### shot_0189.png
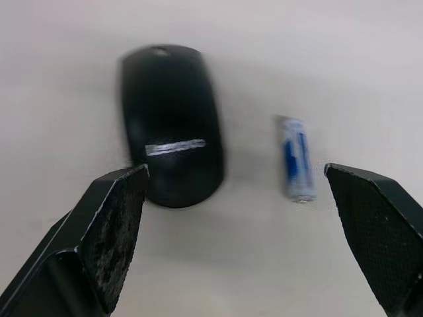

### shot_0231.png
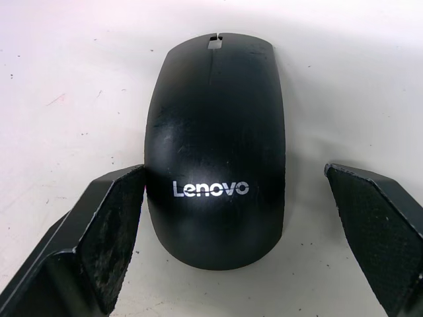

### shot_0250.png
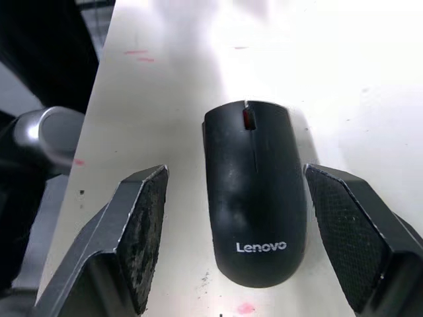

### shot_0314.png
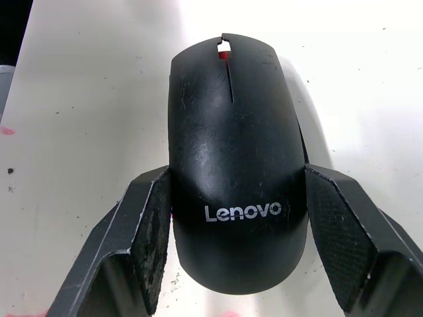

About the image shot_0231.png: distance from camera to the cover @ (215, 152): 92 mm
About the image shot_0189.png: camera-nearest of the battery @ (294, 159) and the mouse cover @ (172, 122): The mouse cover
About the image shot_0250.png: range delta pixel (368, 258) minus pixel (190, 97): -151 mm
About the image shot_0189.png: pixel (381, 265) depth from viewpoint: 68 mm
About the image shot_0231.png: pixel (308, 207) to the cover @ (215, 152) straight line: 45 mm
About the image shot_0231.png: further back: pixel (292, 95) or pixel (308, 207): Pixel (292, 95)
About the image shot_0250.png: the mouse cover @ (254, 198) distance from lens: 142 mm
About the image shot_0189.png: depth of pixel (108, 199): 65 mm
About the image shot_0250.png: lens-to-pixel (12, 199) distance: 284 mm
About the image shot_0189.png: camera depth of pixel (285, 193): 145 mm
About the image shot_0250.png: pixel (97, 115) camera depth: 213 mm
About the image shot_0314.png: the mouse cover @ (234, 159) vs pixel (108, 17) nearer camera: The mouse cover @ (234, 159)
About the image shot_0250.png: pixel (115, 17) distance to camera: 272 mm
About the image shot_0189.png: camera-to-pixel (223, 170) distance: 141 mm
